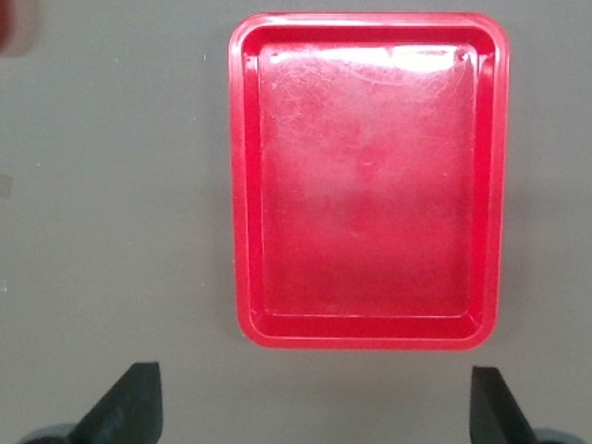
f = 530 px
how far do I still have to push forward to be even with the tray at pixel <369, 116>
14.9 inches
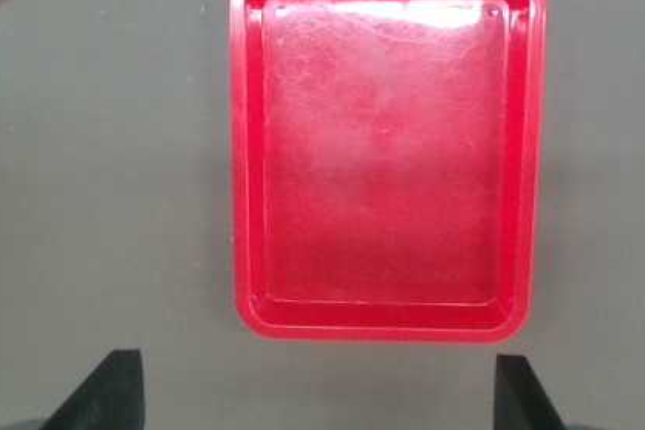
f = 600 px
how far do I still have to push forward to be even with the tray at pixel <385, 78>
15.1 inches
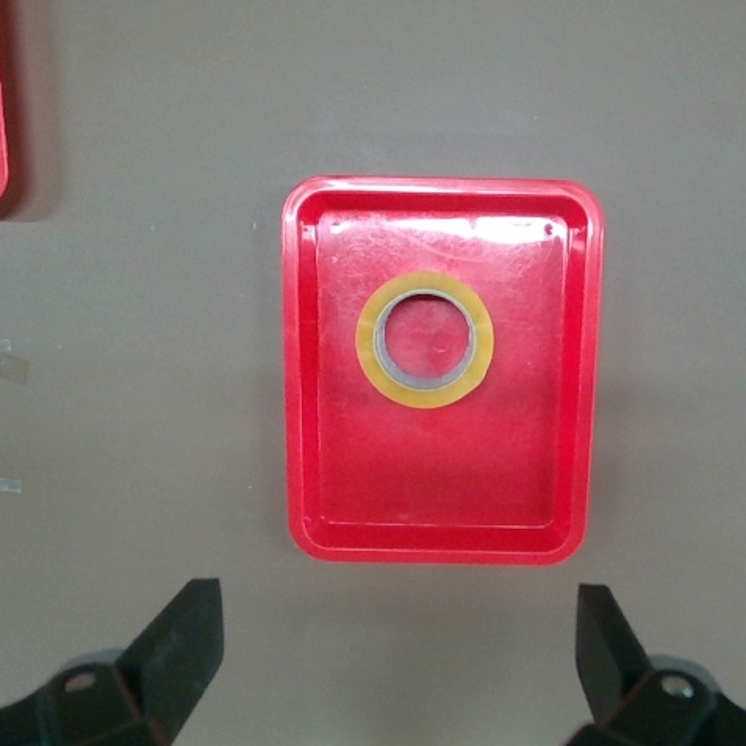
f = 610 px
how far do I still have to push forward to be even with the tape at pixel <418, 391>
13.1 inches
